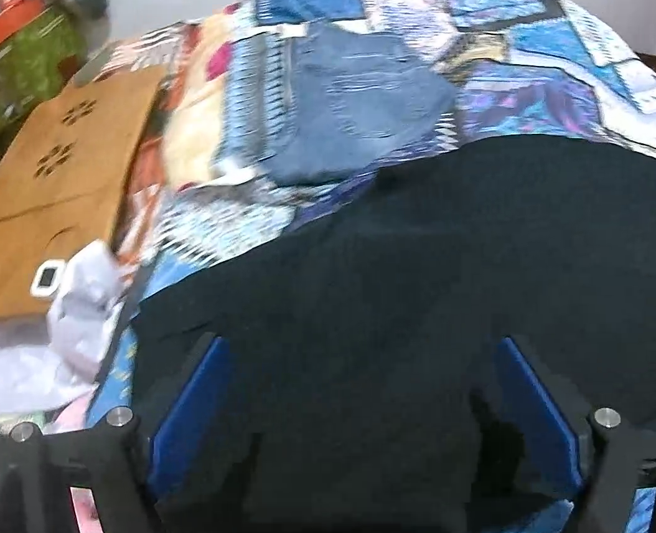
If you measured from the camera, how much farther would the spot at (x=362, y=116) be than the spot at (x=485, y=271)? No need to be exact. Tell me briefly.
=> Just about 10 inches.
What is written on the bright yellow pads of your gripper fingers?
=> The pads are blue, with no visible writing.
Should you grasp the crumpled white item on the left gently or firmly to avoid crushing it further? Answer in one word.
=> Gently
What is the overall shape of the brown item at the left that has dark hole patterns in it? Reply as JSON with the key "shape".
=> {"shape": "rectangular"}
